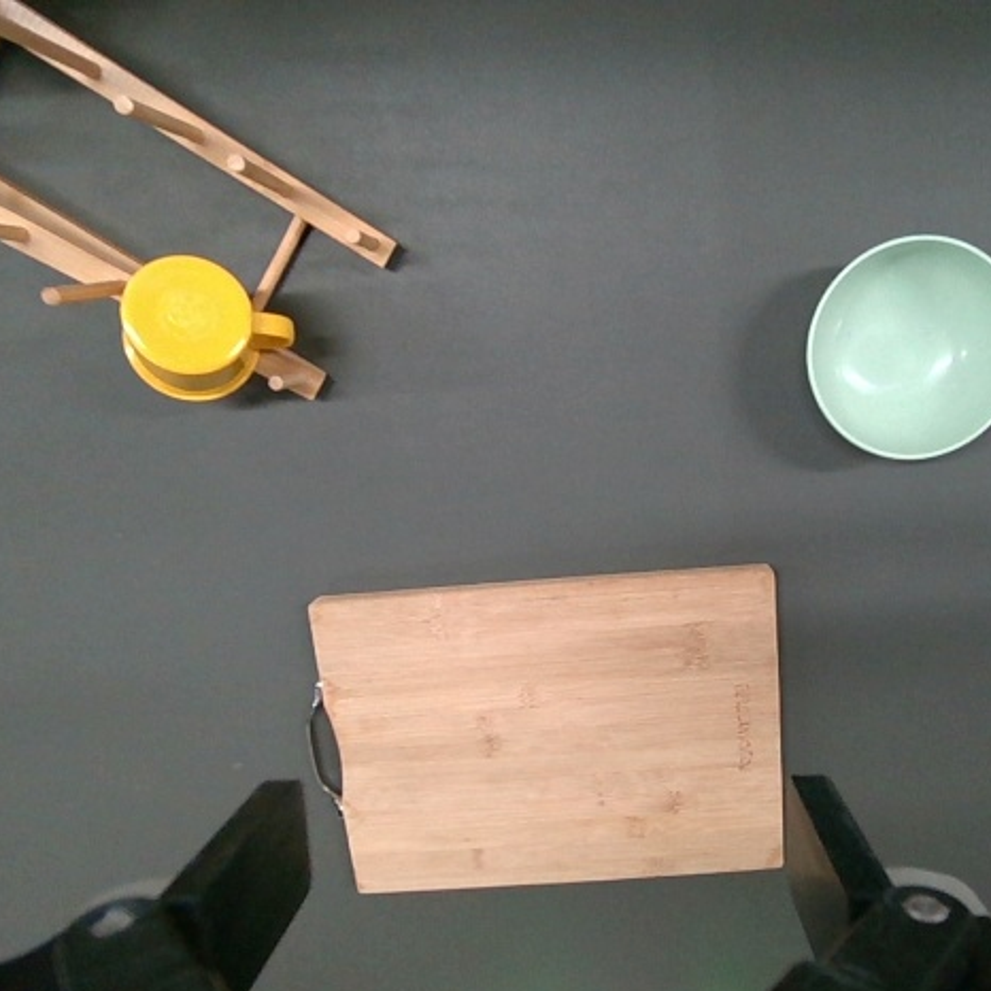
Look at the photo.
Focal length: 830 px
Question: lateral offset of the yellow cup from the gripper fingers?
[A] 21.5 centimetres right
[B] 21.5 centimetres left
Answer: [B] 21.5 centimetres left

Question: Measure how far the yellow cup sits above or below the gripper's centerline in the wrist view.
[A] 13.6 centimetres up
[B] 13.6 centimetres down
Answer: [A] 13.6 centimetres up

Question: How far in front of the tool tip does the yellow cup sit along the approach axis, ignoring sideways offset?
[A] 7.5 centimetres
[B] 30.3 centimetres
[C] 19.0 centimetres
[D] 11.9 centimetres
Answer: [B] 30.3 centimetres

